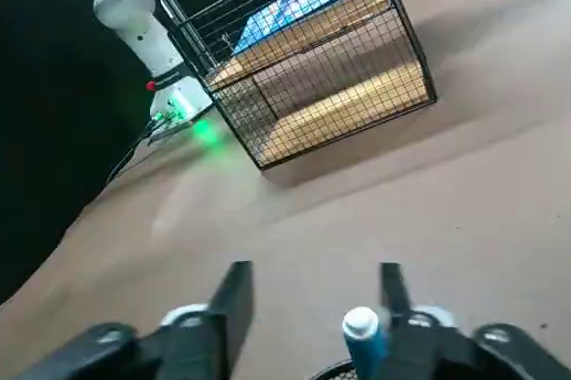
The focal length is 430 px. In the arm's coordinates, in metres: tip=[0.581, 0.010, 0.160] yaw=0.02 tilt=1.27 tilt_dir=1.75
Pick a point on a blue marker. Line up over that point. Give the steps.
Blue marker: pixel (362, 336)
Spot straight below the gripper: (354, 330)
Offset right in the image ~ 0.003 m
Offset up in the image ~ -0.003 m
Image right, in the arm's axes = (cos(yaw), sin(yaw)) = (cos(0.02), sin(0.02)) = (1.000, 0.020)
Image up, in the arm's axes = (-sin(yaw), cos(yaw)) = (-0.020, 1.000)
Move = offset right * image right + offset up * image up = 0.003 * (1.000, 0.020) + (-0.003) * (-0.020, 1.000) = (0.003, -0.003) m
Goal = tip + move = (0.581, 0.010) + (0.003, -0.003) = (0.584, 0.007) m
Distance to move = sqrt(0.003**2 + (-0.003)**2) = 0.004 m
Already lined up (within 0.02 m)? 0.004 < 0.02, so yes
